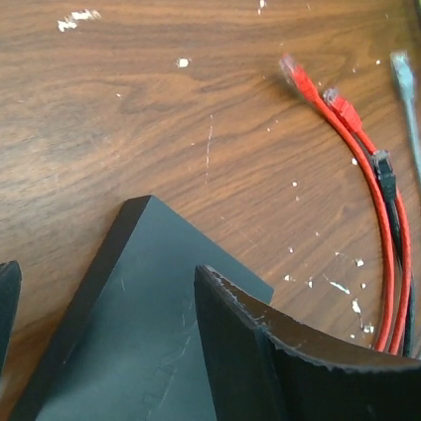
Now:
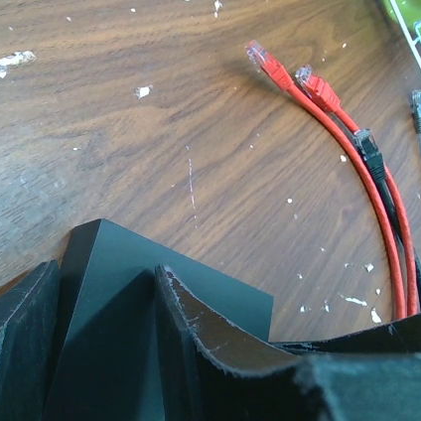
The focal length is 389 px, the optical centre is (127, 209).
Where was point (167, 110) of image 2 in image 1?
[199, 82]
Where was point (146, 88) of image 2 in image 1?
[185, 60]
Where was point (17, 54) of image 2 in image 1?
[87, 11]
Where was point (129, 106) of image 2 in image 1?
[168, 72]
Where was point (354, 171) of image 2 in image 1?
[363, 178]
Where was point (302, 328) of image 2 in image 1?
[282, 294]
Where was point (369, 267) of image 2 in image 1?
[359, 263]
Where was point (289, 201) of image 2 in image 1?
[294, 184]
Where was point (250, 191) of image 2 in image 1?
[260, 166]
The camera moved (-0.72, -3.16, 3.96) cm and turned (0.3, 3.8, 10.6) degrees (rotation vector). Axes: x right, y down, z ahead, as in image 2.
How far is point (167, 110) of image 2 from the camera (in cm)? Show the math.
Match in image 1: (199, 82)
Lens distortion: small
Without the rotation = (199, 82) rotated by (-0.3, -3.8, -10.6) degrees = (149, 77)
Disparity in y = 77 − 110 = -33 px
Pixels from centre = 77 − 209 = -132 px
Depth = (focal length × move down − pixels from centre × move ahead) ÷ disparity = (389 × (-3.16) − (-132) × 3.96) ÷ (-33) = (-1229.24 − (-522.72)) ÷ (-33) = -706.52 ÷ (-33) = 21.4 cm
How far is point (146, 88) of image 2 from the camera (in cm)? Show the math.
Match in image 1: (185, 60)
Lens distortion: small
Without the rotation = (185, 60) rotated by (-0.3, -3.8, -10.6) degrees = (131, 57)
Disparity in y = 57 − 88 = -31 px
Pixels from centre = 57 − 209 = -152 px
Depth = (focal length × move down − pixels from centre × move ahead) ÷ disparity = (389 × (-3.16) − (-152) × 3.96) ÷ (-31) = (-1229.24 − (-601.92)) ÷ (-31) = -627.32 ÷ (-31) = 20.2 cm
